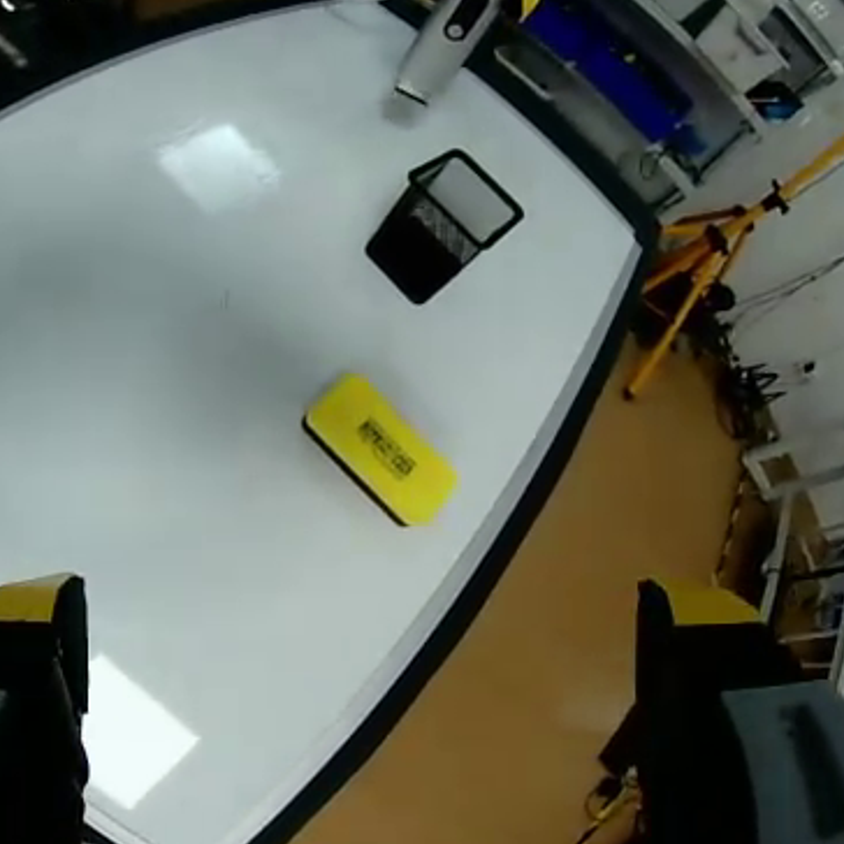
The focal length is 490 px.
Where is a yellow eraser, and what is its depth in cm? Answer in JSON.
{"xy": [358, 427], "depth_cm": 32.3}
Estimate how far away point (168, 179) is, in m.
0.368
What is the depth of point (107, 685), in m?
0.226
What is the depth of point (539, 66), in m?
1.749
